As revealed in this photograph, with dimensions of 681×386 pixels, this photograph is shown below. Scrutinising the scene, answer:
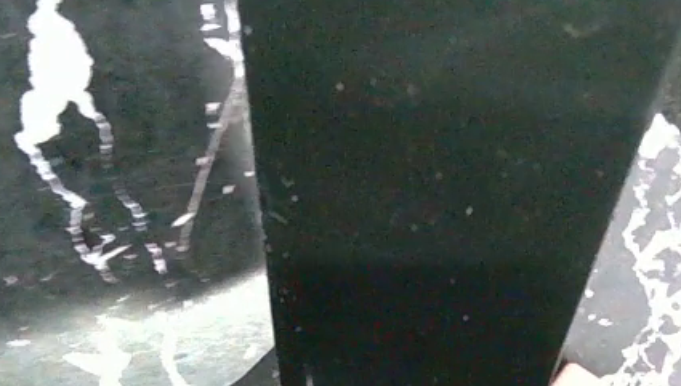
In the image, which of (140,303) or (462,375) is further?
(140,303)

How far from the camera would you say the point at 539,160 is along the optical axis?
6.5 centimetres

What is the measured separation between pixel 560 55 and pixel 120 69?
0.398ft

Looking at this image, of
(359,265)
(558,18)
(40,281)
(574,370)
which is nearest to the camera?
(558,18)

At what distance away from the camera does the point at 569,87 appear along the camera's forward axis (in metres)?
0.060

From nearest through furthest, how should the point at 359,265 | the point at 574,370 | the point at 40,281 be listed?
the point at 359,265 → the point at 40,281 → the point at 574,370

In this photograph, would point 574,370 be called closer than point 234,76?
No

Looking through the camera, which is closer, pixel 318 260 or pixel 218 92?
pixel 318 260

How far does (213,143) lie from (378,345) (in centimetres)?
10.0

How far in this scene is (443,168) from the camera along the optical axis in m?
0.067

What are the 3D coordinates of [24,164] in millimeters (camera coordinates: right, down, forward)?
(-67, -6, 156)

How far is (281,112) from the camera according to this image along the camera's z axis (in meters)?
0.065

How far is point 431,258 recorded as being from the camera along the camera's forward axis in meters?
0.075

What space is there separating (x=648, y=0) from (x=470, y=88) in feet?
0.053

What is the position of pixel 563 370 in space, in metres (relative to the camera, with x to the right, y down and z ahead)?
(0.085, 0.068, 0.254)

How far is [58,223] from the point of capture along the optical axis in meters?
0.163

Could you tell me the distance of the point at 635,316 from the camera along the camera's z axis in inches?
10.46

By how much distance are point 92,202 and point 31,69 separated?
1.23 inches

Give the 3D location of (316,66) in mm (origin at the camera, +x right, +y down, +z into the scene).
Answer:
(-2, -11, 62)

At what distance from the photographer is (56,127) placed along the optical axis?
0.157 m

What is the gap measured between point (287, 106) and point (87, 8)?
0.104 meters

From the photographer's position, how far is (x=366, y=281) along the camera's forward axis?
0.078 meters

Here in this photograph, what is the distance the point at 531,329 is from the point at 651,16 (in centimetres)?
3.9
